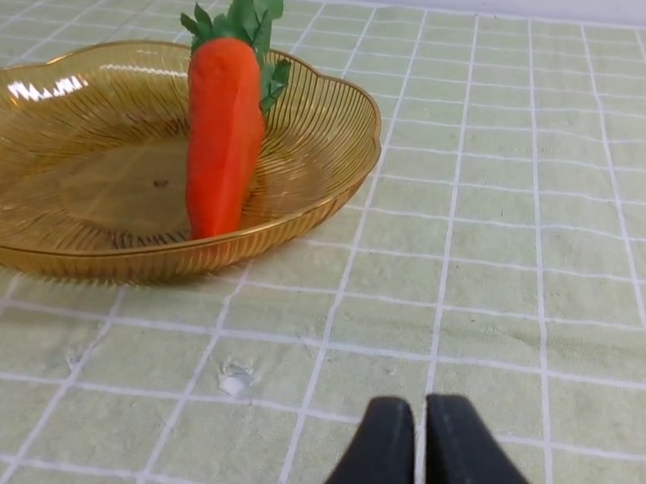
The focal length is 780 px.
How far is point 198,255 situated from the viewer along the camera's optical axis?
354 millimetres

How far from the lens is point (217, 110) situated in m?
0.41

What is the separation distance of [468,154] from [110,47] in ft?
0.80

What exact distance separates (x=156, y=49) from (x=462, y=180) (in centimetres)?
22.0

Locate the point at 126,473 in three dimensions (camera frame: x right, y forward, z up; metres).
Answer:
(-0.071, 0.292, -0.084)

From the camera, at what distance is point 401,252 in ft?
1.34

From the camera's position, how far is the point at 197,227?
37.1 cm

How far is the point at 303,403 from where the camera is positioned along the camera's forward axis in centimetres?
31.9

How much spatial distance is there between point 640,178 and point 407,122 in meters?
0.16

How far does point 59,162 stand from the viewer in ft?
1.57

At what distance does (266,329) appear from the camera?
1.163 ft

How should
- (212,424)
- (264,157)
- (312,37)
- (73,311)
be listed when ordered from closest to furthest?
(212,424), (73,311), (264,157), (312,37)

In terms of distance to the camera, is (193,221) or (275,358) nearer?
(275,358)

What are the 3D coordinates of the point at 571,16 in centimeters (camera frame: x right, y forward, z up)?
(23.6, 73.3, 21.5)

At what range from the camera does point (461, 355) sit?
341 millimetres

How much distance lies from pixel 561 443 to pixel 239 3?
1.032 ft

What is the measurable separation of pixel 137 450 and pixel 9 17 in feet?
1.71

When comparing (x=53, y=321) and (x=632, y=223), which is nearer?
(x=53, y=321)

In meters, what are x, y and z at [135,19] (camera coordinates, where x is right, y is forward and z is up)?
(-0.163, 0.708, 0.194)

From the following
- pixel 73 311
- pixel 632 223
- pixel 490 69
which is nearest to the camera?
pixel 73 311

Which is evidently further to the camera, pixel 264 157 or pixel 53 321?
pixel 264 157

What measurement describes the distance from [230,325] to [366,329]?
0.06 meters

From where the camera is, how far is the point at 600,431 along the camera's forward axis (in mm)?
304
